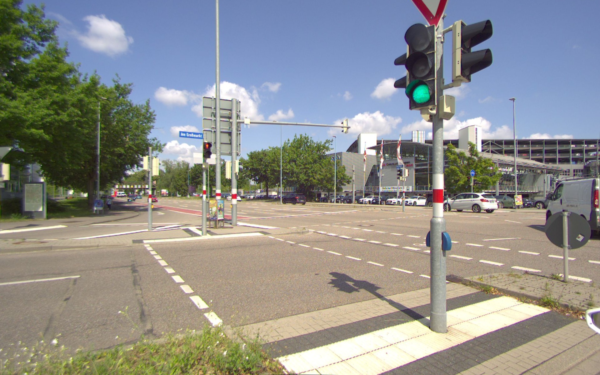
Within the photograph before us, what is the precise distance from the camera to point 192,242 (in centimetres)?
896

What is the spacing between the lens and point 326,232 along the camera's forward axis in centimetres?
1124

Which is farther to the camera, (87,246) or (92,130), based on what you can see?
(92,130)

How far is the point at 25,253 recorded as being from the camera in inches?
295

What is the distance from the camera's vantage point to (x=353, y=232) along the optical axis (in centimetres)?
1162

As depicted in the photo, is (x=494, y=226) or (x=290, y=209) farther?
(x=290, y=209)

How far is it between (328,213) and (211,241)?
12.5 metres

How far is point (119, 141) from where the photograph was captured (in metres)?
34.6

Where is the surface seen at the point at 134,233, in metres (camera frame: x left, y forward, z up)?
(6.25, 11.48, -1.56)

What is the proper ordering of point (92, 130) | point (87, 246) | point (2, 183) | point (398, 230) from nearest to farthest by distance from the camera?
point (87, 246), point (398, 230), point (2, 183), point (92, 130)

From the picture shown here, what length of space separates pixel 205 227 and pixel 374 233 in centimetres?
709

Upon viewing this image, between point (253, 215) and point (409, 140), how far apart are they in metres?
47.2

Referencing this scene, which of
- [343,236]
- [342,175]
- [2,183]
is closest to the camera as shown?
[343,236]

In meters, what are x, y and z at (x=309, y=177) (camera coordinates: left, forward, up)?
(-1.30, 56.20, 2.20)

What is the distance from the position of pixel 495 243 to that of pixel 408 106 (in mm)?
7543

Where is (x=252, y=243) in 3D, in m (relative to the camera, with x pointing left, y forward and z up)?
(1.45, 8.95, -1.50)

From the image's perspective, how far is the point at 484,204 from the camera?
76.5 feet

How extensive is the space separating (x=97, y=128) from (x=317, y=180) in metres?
31.5

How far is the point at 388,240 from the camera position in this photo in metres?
9.59

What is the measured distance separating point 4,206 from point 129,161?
19.3m

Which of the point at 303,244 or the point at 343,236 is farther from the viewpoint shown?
the point at 343,236

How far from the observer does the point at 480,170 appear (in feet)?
107

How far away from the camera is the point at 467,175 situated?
98.3ft
